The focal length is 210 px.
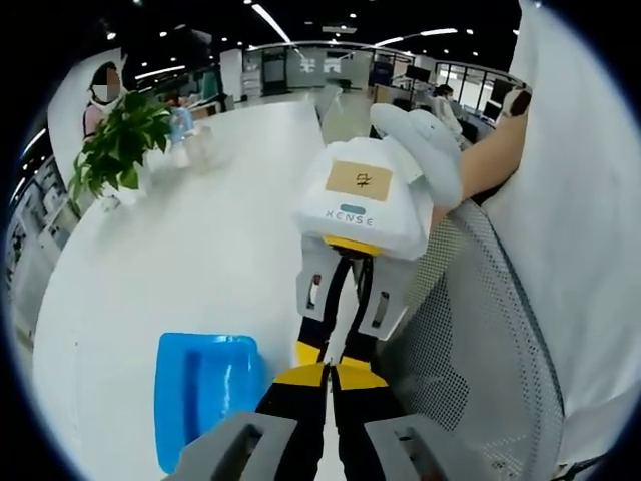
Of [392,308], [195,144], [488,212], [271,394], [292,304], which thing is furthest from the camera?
[195,144]

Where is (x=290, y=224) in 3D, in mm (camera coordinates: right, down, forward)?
(-69, -62, 356)

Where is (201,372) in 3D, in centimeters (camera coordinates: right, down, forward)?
(-15.7, 13.5, 19.6)

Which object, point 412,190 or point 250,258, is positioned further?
point 250,258

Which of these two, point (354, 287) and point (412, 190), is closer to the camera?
point (412, 190)

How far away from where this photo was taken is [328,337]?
0.158 meters

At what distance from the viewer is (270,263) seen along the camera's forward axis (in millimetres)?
305

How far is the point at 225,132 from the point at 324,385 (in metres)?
1.009

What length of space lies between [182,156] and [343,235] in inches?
27.20

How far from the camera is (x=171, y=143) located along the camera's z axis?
1.426ft

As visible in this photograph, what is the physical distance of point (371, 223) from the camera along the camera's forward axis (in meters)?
0.077

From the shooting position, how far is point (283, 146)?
579 millimetres

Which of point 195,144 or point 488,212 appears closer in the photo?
point 488,212

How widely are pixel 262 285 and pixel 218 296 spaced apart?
6.8 cm

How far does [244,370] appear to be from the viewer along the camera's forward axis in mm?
206

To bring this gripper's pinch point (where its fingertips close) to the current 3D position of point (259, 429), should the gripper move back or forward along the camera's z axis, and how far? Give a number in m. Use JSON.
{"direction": "back", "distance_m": 0.068}

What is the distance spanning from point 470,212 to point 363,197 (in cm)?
16.9

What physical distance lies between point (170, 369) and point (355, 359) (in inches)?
8.07

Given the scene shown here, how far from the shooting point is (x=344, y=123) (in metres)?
2.487

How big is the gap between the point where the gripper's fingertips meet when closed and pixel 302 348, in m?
0.051

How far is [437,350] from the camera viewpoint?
199 mm

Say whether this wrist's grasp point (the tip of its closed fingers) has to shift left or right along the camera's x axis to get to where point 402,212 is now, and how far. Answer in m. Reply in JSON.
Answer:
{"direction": "right", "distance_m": 0.023}

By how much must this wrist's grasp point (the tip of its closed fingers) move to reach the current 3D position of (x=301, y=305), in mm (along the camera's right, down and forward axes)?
(-26, -25, 42)

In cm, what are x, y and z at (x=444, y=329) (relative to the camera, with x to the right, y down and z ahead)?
(12.4, 7.5, 20.1)

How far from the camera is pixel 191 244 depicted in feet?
1.062

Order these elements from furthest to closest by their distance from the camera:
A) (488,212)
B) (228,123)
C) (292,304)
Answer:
1. (228,123)
2. (292,304)
3. (488,212)

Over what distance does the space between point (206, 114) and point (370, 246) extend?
8.806 ft
